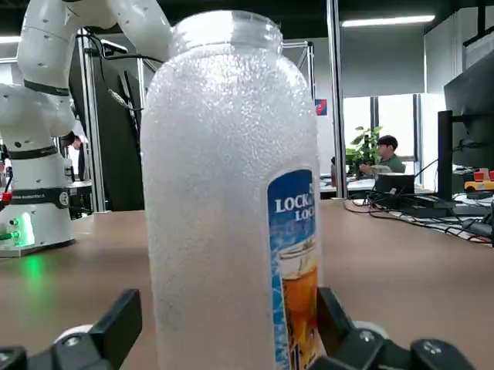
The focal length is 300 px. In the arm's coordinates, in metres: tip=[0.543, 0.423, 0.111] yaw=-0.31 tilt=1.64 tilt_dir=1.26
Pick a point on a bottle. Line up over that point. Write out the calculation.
Bottle: at (228, 193)
Spot straight below the gripper: below the picture
Gap right in the picture ≈ 0.004 m
Gap up in the picture ≈ -0.038 m, ignoring height (the point only appears above the landing spot because of the viewpoint)
Picture right, in the arm's axes = (cos(yaw), sin(yaw)) = (cos(-0.31), sin(-0.31)) = (0.952, -0.305)
Picture up, in the arm's axes = (-sin(yaw), cos(yaw)) = (0.305, 0.952)
Move = gap right * picture right + gap up * picture up = 0.004 * (0.952, -0.305) + (-0.038) * (0.305, 0.952) = (-0.008, -0.037) m
Target = tip + move = (0.543, 0.423) + (-0.008, -0.037) = (0.535, 0.386) m
Distance to move = sqrt((-0.008)^2 + (-0.037)^2) = 0.038 m
Already lined up (within 0.02 m)? 0.038 >= 0.02, so no
